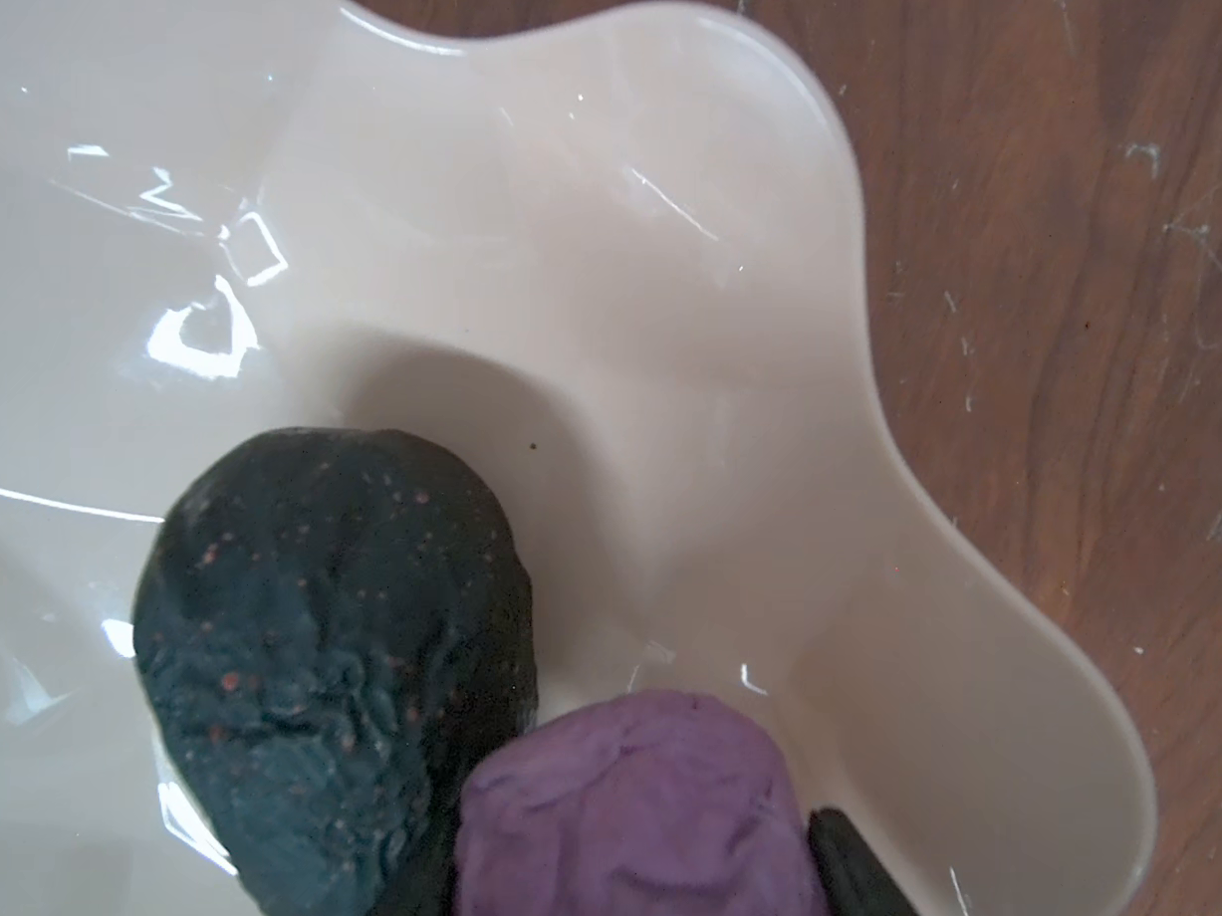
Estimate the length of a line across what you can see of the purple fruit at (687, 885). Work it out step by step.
Real span ≈ 4.1 cm
Opposite edges: (457, 885), (821, 885)
Span in pixels = 821 - 457 = 364 px
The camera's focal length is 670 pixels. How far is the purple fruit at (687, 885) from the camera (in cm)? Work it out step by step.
Distance = focal length * real span / span in pixels = 670 * 4.1 / 364 = 7.5 cm
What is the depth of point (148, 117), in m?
0.112
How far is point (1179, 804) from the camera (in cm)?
16.1
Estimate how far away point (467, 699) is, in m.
0.096
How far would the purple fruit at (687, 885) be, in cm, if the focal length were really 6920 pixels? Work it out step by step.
Distance = focal length * real span / span in pixels = 6920 * 4.1 / 364 = 77.9 cm
